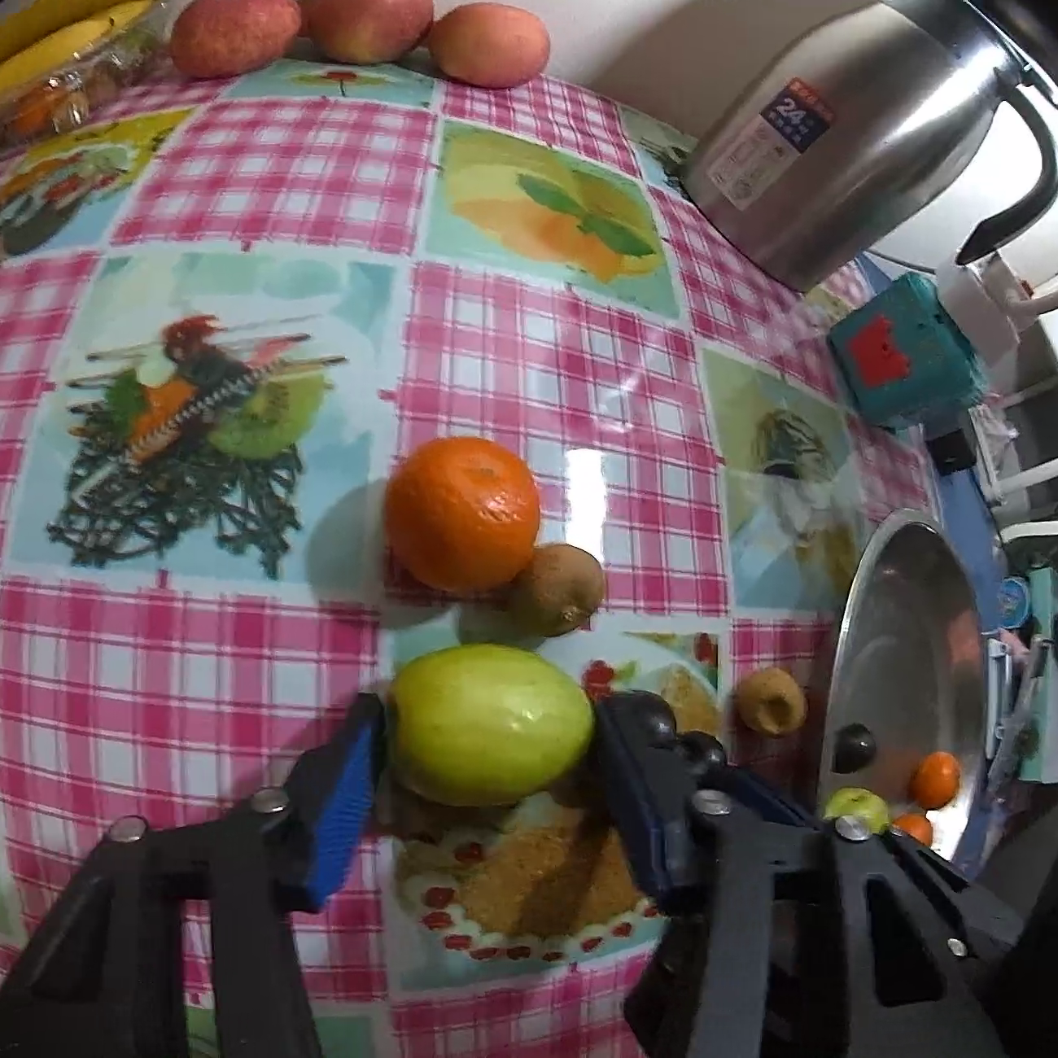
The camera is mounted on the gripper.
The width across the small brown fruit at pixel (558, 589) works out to 0.8 inches.
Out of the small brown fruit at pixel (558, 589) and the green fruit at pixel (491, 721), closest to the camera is the green fruit.
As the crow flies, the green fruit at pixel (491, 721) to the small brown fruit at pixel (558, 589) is 1.5 inches.
